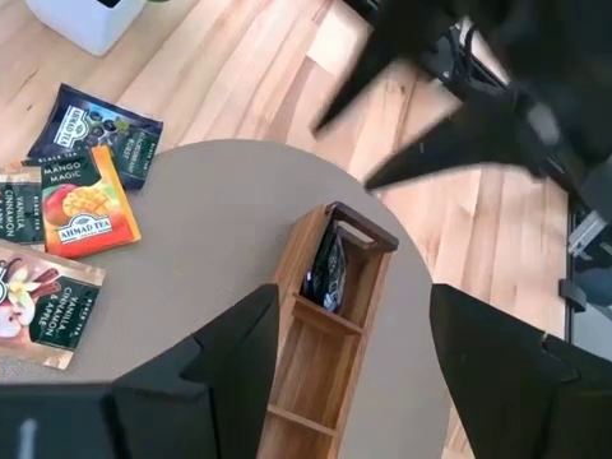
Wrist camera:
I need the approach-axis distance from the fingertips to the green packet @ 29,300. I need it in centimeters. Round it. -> ~13 centimeters.
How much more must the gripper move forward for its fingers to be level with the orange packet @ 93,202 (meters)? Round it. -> ~0.18 meters.
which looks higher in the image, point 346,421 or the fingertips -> The fingertips.
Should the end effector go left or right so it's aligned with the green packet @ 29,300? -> Left.
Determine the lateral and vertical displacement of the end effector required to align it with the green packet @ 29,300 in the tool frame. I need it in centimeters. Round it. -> 19 centimeters left, then 7 centimeters down.
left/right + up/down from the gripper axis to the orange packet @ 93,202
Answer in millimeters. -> 172 millimeters left, then 23 millimeters down.
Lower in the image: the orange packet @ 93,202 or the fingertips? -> The fingertips.
